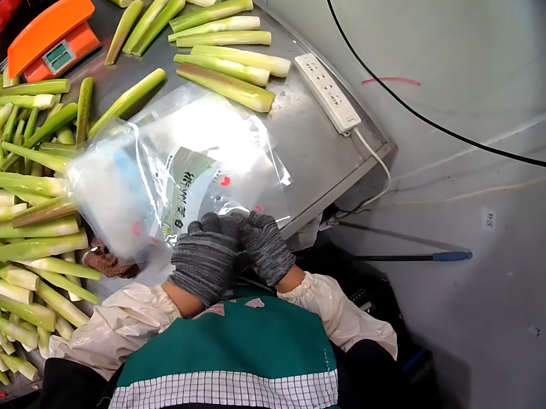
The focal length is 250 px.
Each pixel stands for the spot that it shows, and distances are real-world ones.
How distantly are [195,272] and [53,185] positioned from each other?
1.102 feet

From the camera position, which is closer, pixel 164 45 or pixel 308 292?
pixel 308 292

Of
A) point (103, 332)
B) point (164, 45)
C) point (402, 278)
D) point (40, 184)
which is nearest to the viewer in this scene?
point (103, 332)

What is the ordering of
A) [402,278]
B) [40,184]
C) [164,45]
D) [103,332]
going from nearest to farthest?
[103,332]
[40,184]
[164,45]
[402,278]

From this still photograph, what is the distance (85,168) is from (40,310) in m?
0.335

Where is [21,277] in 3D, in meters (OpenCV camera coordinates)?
(-0.510, 0.159, 0.294)

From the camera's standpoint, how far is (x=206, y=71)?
477 millimetres

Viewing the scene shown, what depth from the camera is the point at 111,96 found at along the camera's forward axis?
18.14 inches

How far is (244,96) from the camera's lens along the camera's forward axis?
0.476 meters

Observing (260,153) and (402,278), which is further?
(402,278)

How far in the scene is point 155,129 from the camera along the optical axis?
1.436 ft

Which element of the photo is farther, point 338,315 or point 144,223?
point 144,223

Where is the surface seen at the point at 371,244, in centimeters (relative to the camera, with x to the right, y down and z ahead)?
(40.8, 16.3, 95.4)

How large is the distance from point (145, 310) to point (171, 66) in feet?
1.728

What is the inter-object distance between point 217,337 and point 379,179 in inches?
25.10

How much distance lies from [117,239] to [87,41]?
1.796ft

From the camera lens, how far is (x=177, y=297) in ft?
0.862

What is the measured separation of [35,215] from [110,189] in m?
0.164

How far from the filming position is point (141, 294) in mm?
252

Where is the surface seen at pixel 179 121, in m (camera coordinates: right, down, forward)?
(-0.186, -0.171, 0.459)

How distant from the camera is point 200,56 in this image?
1.592 ft

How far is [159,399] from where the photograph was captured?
0.464ft

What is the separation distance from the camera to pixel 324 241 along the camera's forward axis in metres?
1.372
